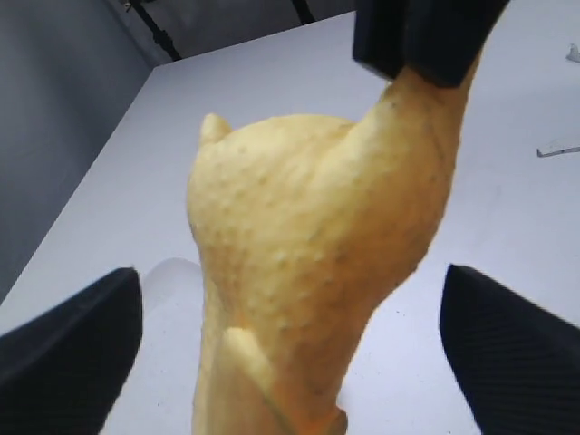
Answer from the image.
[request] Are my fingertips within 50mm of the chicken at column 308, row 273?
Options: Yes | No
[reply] Yes
